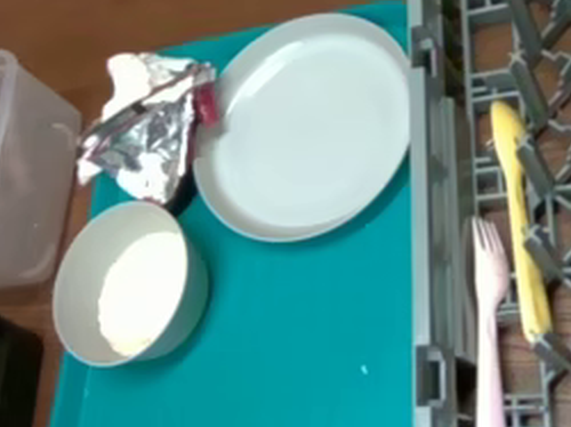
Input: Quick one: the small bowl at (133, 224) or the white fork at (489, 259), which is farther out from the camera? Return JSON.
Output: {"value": "small bowl"}
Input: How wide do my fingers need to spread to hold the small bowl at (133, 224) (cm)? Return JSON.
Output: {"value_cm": 11.3}
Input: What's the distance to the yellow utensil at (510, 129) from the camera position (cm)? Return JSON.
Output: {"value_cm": 46.4}
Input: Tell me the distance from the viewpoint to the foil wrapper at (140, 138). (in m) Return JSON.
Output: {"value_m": 0.588}
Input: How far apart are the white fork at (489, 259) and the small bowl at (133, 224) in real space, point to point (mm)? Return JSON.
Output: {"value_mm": 284}
